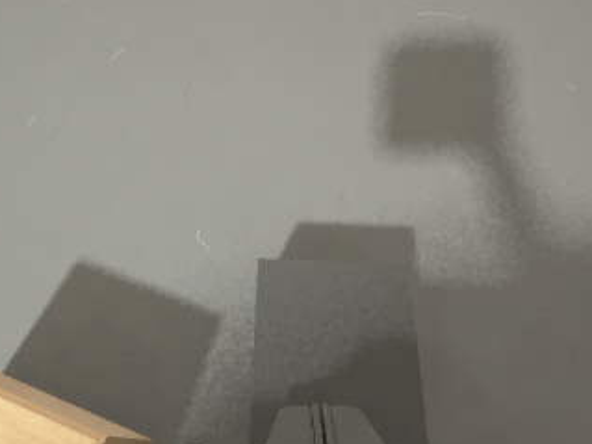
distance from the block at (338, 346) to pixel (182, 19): 16 cm
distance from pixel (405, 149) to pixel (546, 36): 9 cm
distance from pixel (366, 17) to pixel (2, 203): 17 cm
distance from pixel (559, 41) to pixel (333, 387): 19 cm
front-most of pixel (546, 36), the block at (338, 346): The block at (338, 346)
